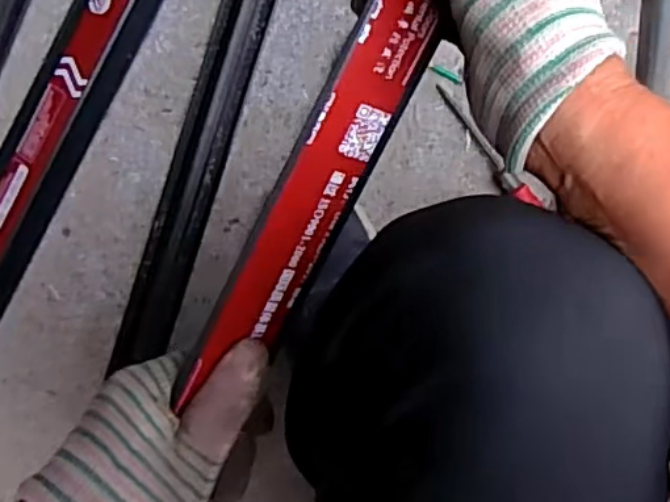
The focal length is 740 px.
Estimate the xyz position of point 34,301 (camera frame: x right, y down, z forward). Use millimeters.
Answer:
(-286, 43, 753)

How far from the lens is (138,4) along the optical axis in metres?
0.643

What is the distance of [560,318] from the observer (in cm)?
25.2

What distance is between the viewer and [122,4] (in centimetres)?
63.9

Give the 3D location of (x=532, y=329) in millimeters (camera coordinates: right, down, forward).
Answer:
(68, 26, 253)

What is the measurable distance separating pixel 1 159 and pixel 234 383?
45.5cm

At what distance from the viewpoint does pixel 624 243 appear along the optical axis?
275 mm

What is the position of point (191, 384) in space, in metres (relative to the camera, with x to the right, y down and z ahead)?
(-0.068, 0.062, 0.376)

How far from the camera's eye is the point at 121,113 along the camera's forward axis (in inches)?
26.99

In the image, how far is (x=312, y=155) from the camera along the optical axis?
33.0 cm

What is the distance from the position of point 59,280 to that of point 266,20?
0.322m

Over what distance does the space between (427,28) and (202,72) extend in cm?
39.5

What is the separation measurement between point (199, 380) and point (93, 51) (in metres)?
0.392

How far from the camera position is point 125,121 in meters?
0.689

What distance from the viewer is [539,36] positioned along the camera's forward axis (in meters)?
0.256

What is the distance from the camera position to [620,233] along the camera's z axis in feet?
0.892
